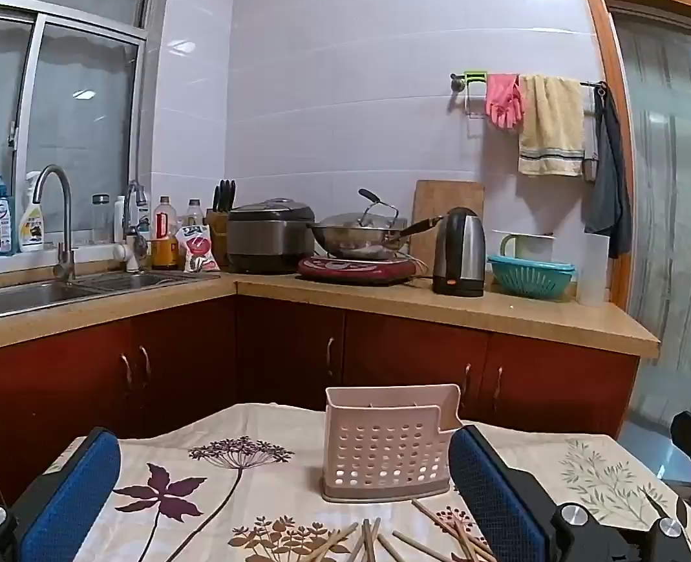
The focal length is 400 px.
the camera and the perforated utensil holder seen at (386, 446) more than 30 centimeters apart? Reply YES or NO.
YES
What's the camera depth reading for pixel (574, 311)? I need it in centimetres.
94.0
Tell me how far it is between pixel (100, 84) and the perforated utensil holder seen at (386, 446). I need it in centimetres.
177.9
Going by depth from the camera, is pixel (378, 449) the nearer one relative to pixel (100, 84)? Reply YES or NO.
YES
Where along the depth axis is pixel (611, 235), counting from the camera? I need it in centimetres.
109.2
